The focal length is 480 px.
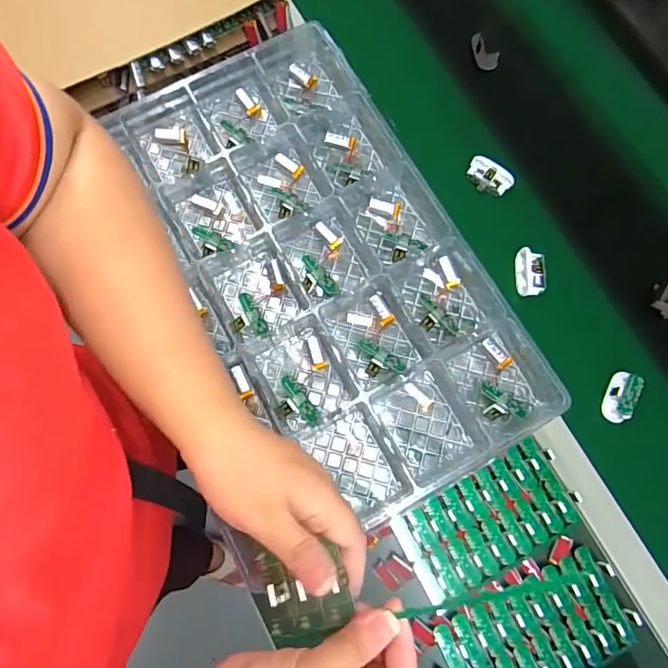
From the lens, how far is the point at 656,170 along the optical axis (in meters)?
0.652

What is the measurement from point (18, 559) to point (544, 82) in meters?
0.845

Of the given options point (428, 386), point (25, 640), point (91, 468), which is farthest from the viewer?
point (428, 386)

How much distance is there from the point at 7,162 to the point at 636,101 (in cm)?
77.9

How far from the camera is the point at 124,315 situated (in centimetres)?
27.5

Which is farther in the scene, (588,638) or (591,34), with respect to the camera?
(591,34)

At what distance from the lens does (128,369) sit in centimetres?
27.3

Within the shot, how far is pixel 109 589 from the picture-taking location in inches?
10.49

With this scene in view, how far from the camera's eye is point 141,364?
0.900 ft

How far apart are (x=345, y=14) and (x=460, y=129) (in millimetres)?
260

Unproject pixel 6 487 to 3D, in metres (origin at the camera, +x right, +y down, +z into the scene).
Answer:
(-0.120, 0.057, 0.176)

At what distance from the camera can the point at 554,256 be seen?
1.913 feet

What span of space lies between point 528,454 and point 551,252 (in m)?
0.244

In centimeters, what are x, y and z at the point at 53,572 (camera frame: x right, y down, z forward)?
(-11.6, 9.9, 19.8)

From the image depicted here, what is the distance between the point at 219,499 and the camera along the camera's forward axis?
255 millimetres

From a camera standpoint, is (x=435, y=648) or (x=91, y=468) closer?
(x=91, y=468)

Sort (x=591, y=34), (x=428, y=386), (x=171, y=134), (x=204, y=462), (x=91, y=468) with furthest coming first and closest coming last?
(x=591, y=34) > (x=171, y=134) > (x=428, y=386) > (x=204, y=462) > (x=91, y=468)

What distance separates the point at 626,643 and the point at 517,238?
0.448 metres

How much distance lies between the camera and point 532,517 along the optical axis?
0.509 meters

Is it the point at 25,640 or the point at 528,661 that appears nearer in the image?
the point at 25,640

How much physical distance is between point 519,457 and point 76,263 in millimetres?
466

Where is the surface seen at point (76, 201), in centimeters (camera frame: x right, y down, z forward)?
(-15.2, -7.8, 28.3)

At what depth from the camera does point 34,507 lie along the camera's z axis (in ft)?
0.614
